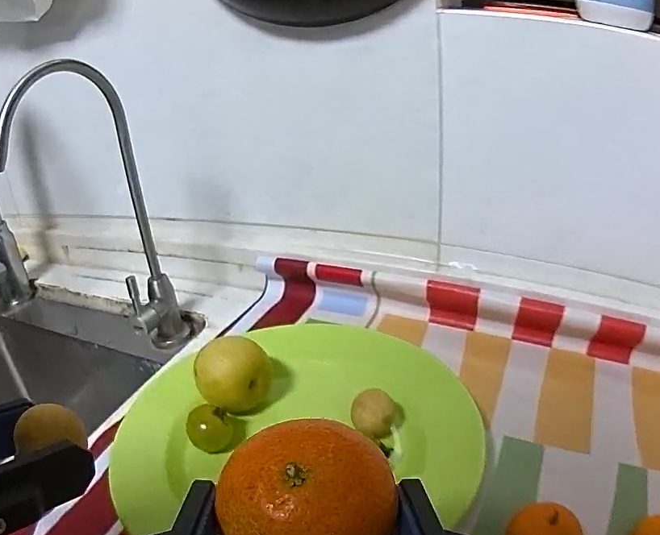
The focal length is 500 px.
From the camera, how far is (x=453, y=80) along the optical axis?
1.102 ft

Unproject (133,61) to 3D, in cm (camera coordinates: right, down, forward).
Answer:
(-18.7, -21.1, 43.5)

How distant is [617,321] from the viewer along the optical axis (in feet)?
1.070

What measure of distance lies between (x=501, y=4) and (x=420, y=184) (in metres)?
0.171

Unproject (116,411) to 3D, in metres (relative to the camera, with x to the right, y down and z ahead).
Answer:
(-0.155, 0.100, 0.325)

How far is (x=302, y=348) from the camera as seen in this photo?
0.356 metres

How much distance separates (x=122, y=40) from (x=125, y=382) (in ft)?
1.086

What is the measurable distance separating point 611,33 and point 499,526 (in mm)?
317

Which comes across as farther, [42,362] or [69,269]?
[69,269]

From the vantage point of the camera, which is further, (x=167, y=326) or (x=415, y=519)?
(x=167, y=326)

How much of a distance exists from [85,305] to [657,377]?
0.563m

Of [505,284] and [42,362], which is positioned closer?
[505,284]

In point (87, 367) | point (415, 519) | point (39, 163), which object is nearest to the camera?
point (415, 519)

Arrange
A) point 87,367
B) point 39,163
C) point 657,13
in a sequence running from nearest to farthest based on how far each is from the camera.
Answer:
point 657,13, point 87,367, point 39,163

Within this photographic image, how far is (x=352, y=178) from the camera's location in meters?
0.405

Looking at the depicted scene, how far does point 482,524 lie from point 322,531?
180mm

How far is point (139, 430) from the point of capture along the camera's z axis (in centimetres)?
28.1

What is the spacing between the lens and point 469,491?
0.225m

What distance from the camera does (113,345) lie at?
0.436 metres

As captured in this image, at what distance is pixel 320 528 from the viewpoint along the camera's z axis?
0.286 feet

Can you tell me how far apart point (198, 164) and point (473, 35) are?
0.275m

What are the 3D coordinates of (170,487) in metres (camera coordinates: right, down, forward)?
(-0.089, 0.121, 0.247)

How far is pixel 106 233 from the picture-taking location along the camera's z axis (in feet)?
1.792
